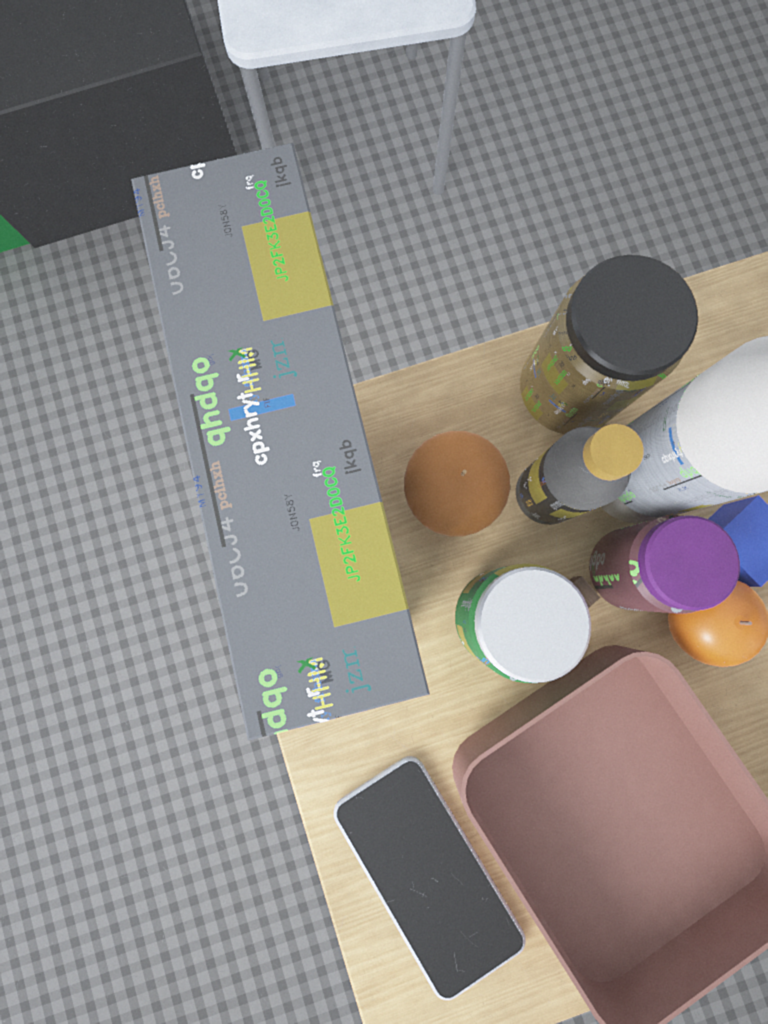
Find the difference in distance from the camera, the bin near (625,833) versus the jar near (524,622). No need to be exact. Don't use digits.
eight centimetres
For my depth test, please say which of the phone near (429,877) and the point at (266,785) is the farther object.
the point at (266,785)
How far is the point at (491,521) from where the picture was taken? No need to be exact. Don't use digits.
forty-four centimetres
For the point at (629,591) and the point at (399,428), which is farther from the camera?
the point at (399,428)
